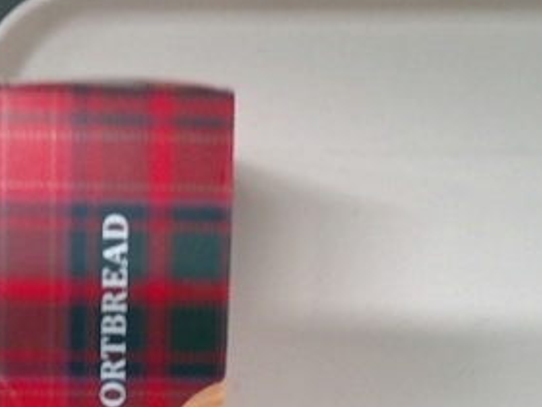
Judging from the image, how far is the red cookie box near (105, 404) from the spot at pixel (6, 287)? Answer: 25 mm.
Give me the depth of the red cookie box near (105, 404). Answer: 118 mm.
Camera distance of the spot at pixel (488, 208)? Answer: 241 mm.
How far from the camera would you say the spot at pixel (115, 303) is? Answer: 120 mm.
More than 48 mm between the camera and the spot at pixel (6, 287)? Answer: Yep.
